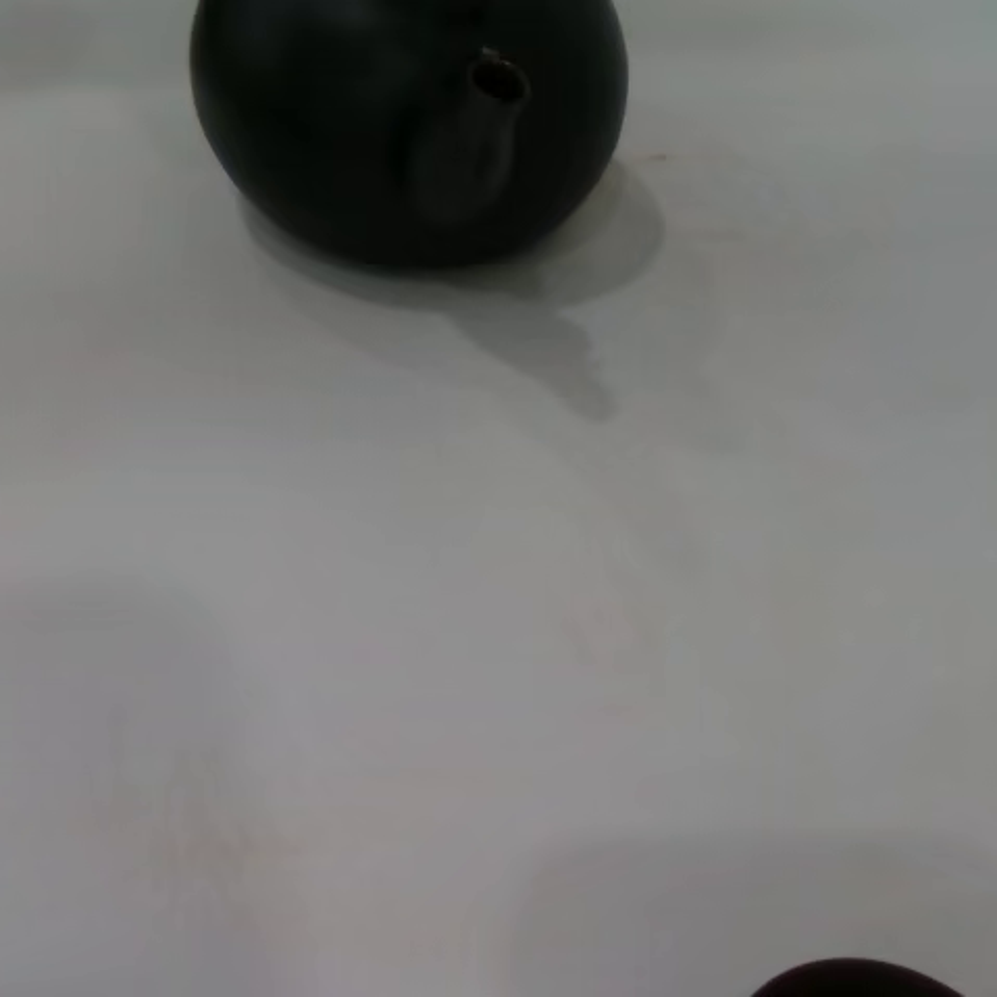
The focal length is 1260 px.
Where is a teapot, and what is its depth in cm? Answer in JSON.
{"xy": [400, 132], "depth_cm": 33.9}
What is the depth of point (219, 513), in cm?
30.9
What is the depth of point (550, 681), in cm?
27.9
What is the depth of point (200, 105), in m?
0.378
